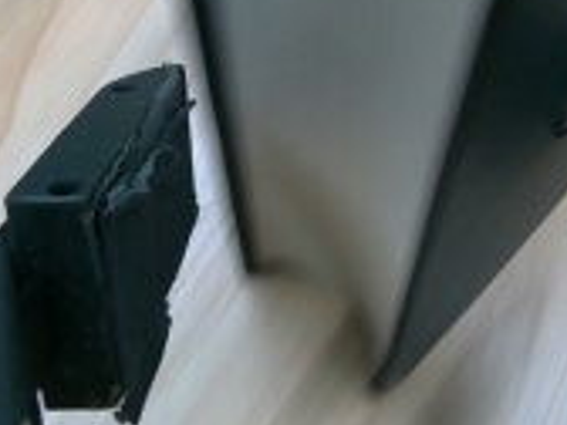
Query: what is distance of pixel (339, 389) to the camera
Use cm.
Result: 13.3 cm
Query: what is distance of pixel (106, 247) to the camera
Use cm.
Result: 7.6 cm
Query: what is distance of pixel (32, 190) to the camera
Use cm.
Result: 7.5 cm
